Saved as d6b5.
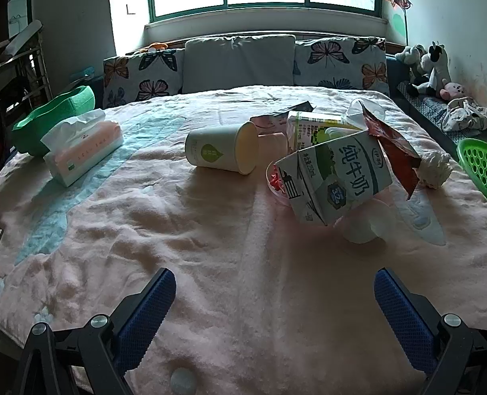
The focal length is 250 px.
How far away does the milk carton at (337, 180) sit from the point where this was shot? 196 millimeters
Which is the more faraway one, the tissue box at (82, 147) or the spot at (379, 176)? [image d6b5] The tissue box at (82, 147)
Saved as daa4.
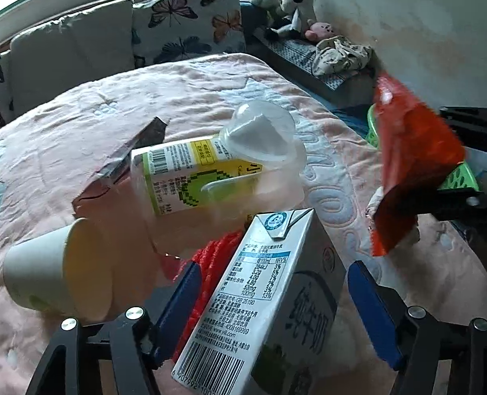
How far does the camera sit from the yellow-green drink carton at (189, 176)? 190 millimeters
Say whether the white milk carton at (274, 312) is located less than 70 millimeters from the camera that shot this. No
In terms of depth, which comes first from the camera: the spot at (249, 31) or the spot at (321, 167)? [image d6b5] The spot at (321, 167)
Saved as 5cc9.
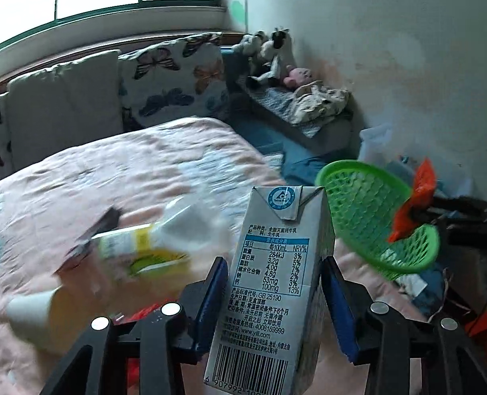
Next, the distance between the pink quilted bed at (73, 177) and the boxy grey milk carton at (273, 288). 453 millimeters
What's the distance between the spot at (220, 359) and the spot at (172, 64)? 1193 millimeters
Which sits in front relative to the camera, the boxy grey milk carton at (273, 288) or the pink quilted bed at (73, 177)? The boxy grey milk carton
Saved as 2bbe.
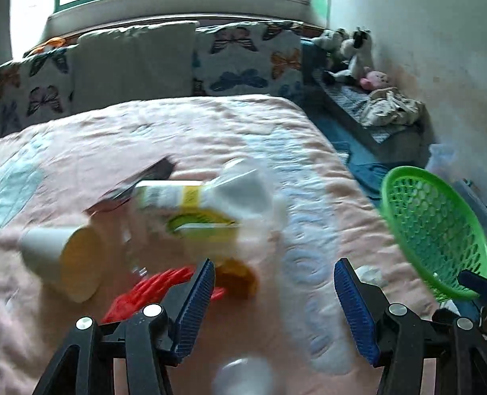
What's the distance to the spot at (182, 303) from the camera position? 79 millimeters
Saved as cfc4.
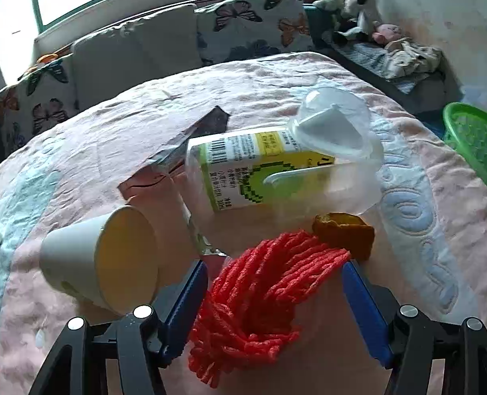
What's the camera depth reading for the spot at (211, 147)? 177 millimeters
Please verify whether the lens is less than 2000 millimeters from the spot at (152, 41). Yes
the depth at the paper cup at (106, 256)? 123 millimeters
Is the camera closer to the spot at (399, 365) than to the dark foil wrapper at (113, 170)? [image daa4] Yes
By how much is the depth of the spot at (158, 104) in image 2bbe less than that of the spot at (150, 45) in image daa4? 363 millimeters
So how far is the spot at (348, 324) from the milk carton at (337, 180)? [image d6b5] 120 millimeters
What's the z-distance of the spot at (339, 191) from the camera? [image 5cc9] 512 millimeters
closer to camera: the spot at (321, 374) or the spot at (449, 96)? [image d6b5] The spot at (321, 374)
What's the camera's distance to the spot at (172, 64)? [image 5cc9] 1003 millimeters
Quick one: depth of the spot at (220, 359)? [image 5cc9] 88 millimeters
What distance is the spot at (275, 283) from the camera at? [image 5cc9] 98 millimeters
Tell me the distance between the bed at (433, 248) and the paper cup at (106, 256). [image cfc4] 240 millimeters
